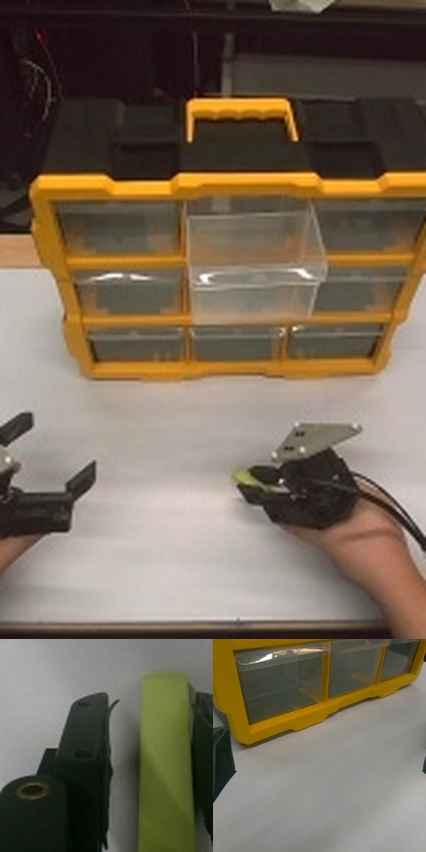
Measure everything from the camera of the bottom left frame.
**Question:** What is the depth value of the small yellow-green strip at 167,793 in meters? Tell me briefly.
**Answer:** Somewhere near 0.088 m.

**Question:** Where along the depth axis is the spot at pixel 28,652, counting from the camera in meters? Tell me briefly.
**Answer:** 0.134 m.

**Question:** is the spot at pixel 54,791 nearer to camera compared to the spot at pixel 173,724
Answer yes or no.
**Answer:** Yes.

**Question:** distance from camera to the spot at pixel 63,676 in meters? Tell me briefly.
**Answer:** About 0.129 m from the camera.

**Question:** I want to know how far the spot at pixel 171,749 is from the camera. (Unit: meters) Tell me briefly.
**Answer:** I'd say 0.092 m.

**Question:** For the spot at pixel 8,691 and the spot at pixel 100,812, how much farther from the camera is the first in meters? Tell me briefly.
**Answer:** Just about 0.050 m.

